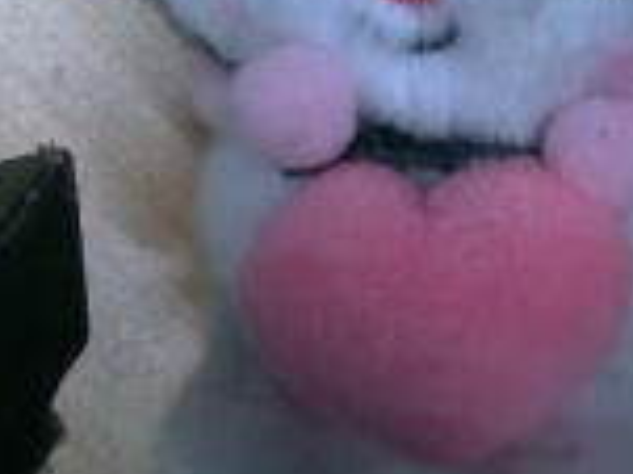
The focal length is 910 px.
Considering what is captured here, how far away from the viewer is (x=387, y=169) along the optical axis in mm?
64

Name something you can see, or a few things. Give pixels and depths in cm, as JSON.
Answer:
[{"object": "small plush toy", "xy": [442, 90], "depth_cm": 6.2}]

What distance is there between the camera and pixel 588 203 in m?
0.06

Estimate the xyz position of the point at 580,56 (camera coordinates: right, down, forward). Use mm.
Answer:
(17, -12, 59)

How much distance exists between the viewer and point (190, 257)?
0.12 metres

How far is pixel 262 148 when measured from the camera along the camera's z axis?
0.06 m

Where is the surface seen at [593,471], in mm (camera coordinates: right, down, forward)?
(19, 16, 61)

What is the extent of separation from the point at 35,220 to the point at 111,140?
0.04m

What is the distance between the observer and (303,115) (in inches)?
2.45

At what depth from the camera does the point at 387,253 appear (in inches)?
2.40

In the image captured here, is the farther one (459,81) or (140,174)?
(140,174)

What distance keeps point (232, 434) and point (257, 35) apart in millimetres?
29

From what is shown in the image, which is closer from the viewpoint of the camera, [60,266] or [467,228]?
[467,228]

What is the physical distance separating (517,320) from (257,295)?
0.02 m

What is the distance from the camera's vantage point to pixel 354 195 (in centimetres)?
6.3

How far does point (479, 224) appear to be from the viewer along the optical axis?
0.06 meters

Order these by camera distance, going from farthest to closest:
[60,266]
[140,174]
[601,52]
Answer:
[140,174] → [60,266] → [601,52]

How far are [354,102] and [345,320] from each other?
0.59 inches
